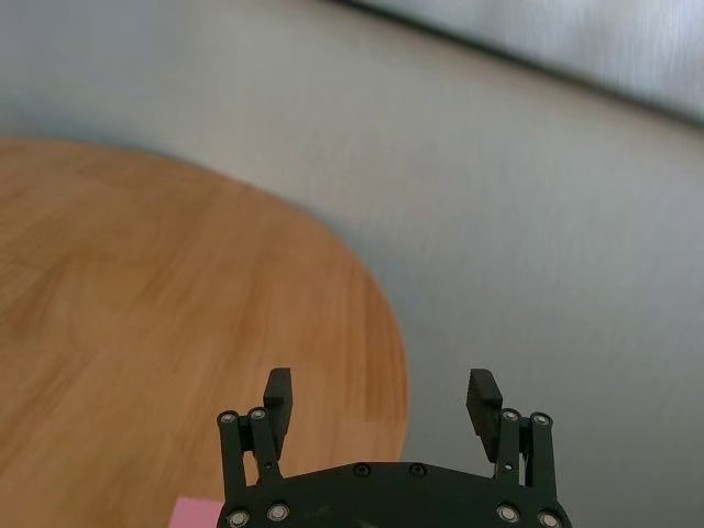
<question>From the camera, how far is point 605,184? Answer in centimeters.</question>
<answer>47.2 cm</answer>
